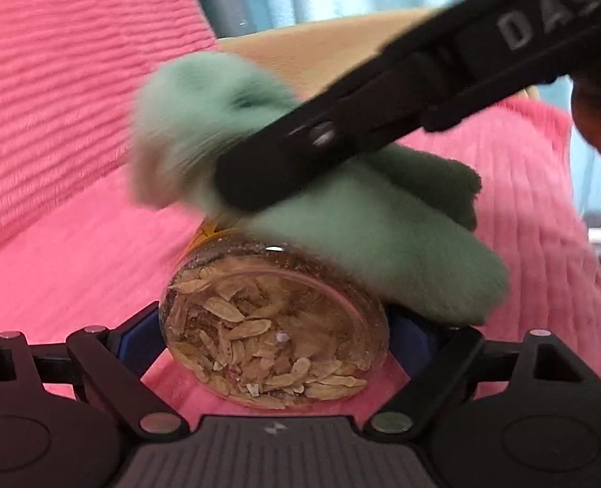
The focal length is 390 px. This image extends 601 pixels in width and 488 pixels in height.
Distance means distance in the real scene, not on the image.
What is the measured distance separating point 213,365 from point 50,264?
0.866 ft

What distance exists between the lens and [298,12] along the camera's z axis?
77.7 cm

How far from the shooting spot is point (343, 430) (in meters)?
0.063

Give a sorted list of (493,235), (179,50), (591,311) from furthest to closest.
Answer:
(179,50) → (493,235) → (591,311)

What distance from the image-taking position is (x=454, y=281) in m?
0.104

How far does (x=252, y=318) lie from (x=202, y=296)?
0.053ft

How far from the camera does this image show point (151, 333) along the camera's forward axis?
4.79 inches

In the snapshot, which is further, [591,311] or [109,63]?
[109,63]

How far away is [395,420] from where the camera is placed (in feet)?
0.215

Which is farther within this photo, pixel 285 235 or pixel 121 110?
pixel 121 110

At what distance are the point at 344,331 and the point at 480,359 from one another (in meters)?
0.041

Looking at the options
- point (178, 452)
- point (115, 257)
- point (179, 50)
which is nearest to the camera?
point (178, 452)

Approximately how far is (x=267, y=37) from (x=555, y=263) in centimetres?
67.0

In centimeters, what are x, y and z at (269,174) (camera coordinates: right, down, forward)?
(-0.8, -1.8, 10.2)

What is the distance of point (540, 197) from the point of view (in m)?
0.264

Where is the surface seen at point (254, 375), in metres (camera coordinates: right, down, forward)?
(-0.014, 0.042, 0.122)

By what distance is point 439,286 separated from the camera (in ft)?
0.343

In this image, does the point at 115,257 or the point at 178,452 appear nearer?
the point at 178,452

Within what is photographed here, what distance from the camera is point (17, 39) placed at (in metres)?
0.343

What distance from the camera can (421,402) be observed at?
7.1 centimetres

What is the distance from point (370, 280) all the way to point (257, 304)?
0.109 feet

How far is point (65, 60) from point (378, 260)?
502 mm

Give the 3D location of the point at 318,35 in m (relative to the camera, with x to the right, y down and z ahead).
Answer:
(0.035, -0.371, 0.648)
